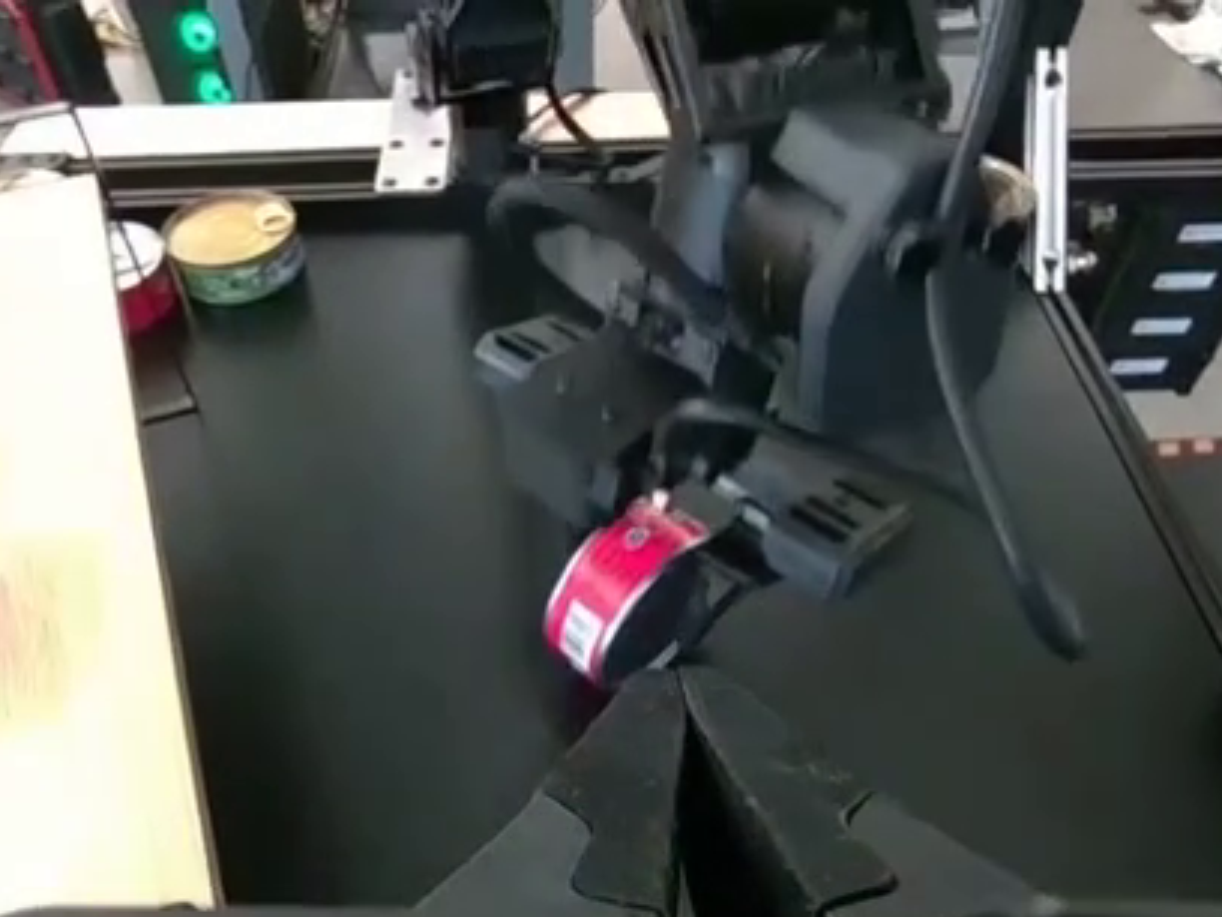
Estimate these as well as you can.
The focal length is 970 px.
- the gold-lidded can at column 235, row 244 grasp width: 8.1 centimeters
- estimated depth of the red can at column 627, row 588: 33.5 centimeters
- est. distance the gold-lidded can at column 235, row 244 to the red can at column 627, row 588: 45.0 centimeters
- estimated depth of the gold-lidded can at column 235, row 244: 64.1 centimeters
